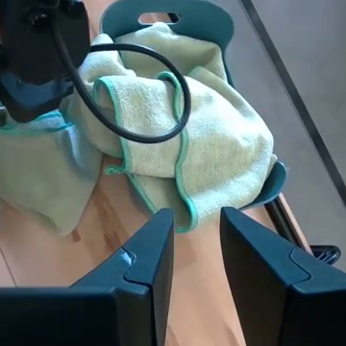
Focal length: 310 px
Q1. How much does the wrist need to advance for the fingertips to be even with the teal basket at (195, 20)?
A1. Roughly 376mm.

